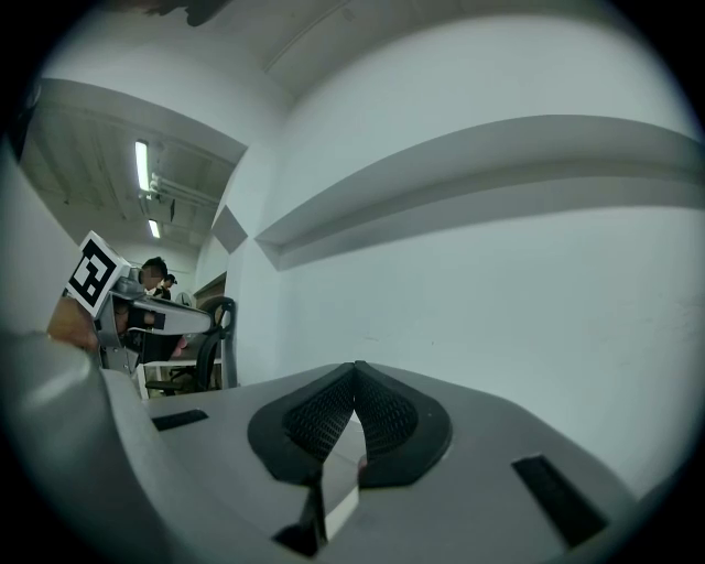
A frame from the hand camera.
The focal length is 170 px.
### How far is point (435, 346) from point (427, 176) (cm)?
approximately 44.7 centimetres

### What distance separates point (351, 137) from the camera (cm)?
approximately 42.9 centimetres

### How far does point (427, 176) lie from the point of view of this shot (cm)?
approximately 39.2 centimetres

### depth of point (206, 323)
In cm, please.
approximately 50.7 centimetres

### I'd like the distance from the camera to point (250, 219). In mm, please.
approximately 745 millimetres

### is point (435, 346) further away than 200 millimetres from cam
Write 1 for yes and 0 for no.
1

